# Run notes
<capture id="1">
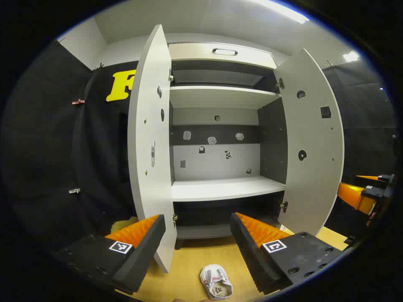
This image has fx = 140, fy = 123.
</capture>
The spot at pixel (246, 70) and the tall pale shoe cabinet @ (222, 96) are 22.4 cm apart.
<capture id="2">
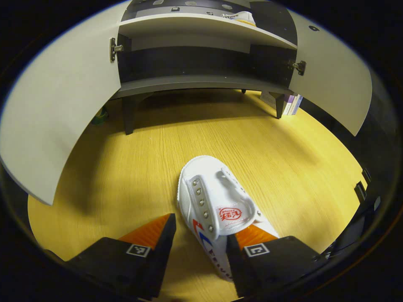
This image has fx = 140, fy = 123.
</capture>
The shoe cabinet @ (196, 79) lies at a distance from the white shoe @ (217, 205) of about 25.6 cm.
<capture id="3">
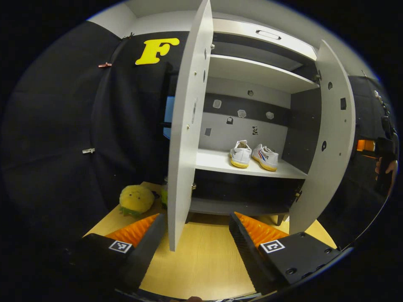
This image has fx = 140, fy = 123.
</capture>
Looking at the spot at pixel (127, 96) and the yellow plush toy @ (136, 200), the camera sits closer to the yellow plush toy @ (136, 200).
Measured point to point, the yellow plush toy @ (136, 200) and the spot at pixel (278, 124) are 84.1 cm apart.
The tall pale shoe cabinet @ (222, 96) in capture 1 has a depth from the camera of 54.9 cm.
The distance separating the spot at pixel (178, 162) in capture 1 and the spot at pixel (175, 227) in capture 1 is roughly 37.6 cm.
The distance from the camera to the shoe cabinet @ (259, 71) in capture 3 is 42.7 cm.
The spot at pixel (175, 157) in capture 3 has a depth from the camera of 18.1 cm.
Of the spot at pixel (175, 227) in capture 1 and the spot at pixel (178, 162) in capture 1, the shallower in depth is the spot at pixel (175, 227) in capture 1.
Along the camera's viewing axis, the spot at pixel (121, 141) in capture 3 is 76.5 cm out.
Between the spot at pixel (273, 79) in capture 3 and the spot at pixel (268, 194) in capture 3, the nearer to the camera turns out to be the spot at pixel (273, 79) in capture 3.
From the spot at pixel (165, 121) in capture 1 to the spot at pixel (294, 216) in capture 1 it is 59.2 cm.
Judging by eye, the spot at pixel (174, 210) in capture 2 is 17.1 cm from the camera.
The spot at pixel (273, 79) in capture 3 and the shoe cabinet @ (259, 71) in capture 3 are 9.7 cm apart.
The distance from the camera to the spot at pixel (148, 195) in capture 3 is 57.9 cm.
